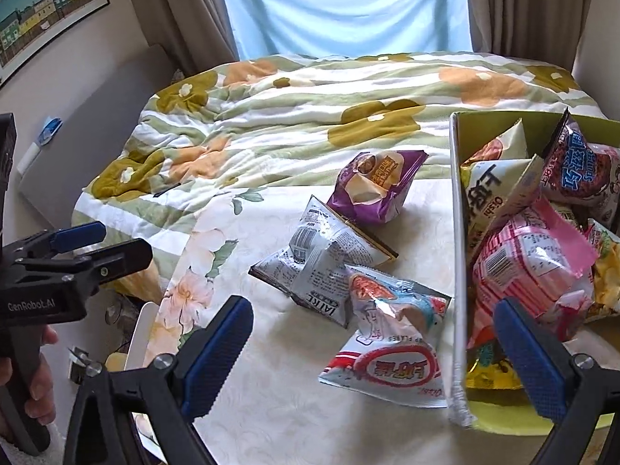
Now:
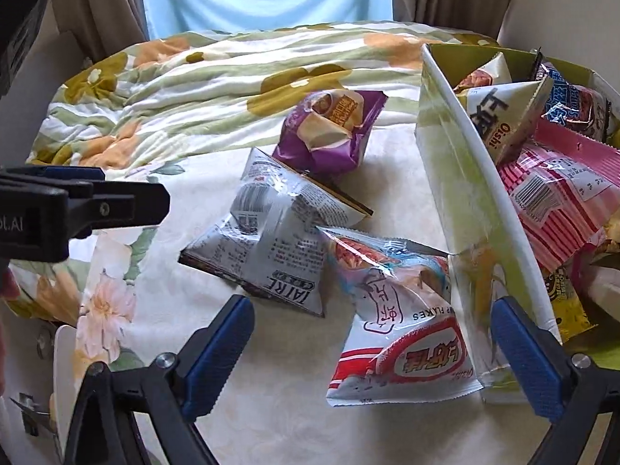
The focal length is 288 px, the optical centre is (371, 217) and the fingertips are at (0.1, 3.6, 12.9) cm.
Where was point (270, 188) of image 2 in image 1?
[316, 233]
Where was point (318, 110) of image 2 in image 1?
[362, 171]
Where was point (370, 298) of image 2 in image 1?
[367, 320]
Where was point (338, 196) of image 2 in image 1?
[371, 241]
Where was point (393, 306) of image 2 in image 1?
[379, 328]
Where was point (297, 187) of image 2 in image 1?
[336, 234]
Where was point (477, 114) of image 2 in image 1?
[475, 188]
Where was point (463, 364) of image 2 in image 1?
[429, 383]
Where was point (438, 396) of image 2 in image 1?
[404, 401]
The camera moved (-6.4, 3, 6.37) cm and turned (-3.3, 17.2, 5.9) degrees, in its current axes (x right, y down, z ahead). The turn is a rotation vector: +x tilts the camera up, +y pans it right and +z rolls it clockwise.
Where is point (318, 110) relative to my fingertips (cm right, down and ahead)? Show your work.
In image 1: (362, 171)
Lens distortion: too large to triangulate
Depth by eye: about 24.1 cm
Right of the camera: about -4.7 cm
Down from the camera: about -9.5 cm
From the fingertips = (right, down, depth) - fingertips = (-4.7, -9.5, 24.1) - (0.1, 3.6, 12.9) = (-4.8, -13.1, 11.2) cm
Between the fingers? no
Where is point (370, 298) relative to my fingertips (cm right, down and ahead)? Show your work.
In image 1: (367, 320)
Lens distortion: small
Corrected for the turn = (367, 320) rotated by (3.3, -17.2, -5.9) degrees = (289, 310)
Disparity in x = 289 - 370 = -81 px
Pixels from centre = 289 - 371 = -82 px
Depth = (focal length * move right - pixels from centre * move ahead) / disparity = (288 * (-6.4) - (-82) * 6.37) / (-81) = (-1843.2 - (-522.34)) / (-81) = -1320.86 / (-81) = 16.3 cm
Right of the camera = (x - centre x) * depth / focal length = (370 - 371) * 16.3 / 288 = -0.1 cm
Down from the camera = (y - centre y) * depth / focal length = (298 - 217) * 16.3 / 288 = 4.6 cm
From the fingertips = (right, down, depth) - fingertips = (-0.1, 4.6, 16.3) - (0.1, 3.6, 12.9) = (-0.2, 1.0, 3.4) cm
Between the fingers? no
